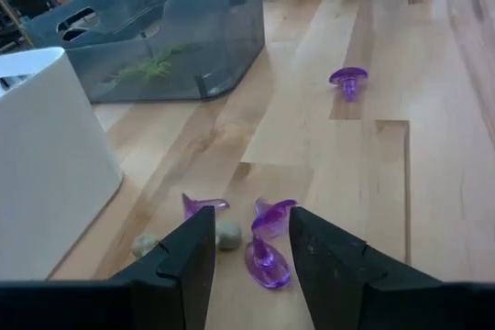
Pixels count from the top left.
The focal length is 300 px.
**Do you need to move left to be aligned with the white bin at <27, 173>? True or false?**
True.

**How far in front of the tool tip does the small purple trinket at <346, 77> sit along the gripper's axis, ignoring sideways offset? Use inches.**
4.3 in.

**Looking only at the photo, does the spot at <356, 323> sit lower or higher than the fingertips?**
Lower.

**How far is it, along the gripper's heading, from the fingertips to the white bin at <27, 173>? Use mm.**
25 mm.

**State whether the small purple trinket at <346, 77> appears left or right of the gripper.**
Right.

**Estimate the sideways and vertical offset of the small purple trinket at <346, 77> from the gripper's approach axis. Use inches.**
Right by 2.8 in, up by 1.8 in.

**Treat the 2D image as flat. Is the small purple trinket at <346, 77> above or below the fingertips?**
Above.

